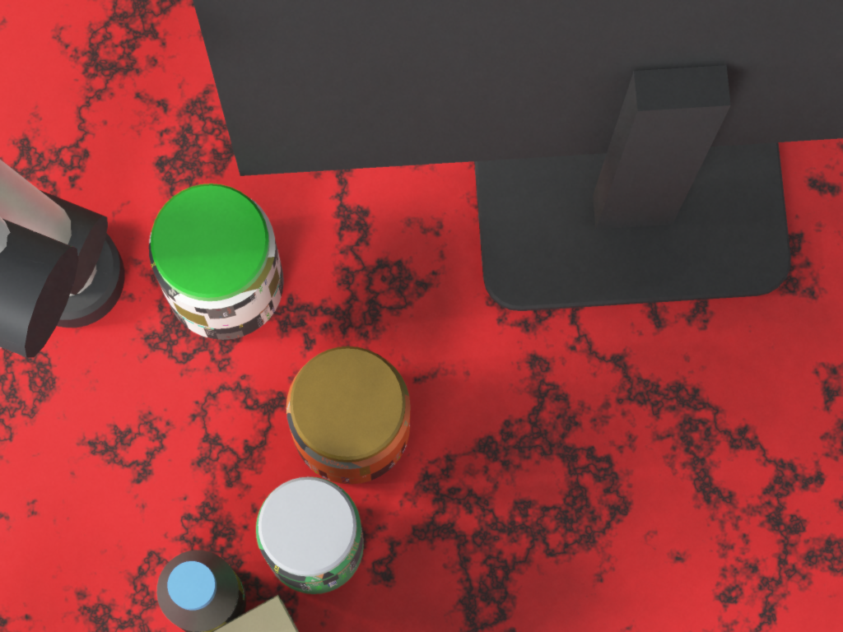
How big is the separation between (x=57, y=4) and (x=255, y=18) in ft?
1.525

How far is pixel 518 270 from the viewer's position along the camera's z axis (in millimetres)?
1478

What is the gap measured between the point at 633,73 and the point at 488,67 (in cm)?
8.9

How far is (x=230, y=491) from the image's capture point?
1.452 meters

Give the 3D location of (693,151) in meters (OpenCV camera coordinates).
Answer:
(0.171, -0.104, 1.312)

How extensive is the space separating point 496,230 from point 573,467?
0.177m

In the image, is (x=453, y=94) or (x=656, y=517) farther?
(x=656, y=517)

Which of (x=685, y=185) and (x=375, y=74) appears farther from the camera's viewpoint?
(x=685, y=185)

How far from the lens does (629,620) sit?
4.709 feet

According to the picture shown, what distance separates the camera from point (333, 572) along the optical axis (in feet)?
4.396

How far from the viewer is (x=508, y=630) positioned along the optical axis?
1433 millimetres

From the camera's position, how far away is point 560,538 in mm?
1447

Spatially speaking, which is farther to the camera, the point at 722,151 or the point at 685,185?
the point at 722,151

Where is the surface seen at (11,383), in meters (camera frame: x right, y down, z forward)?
(-0.289, 0.047, 1.467)

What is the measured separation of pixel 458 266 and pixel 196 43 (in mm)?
254

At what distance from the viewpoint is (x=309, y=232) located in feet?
4.899

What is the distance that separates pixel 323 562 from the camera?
4.340 ft
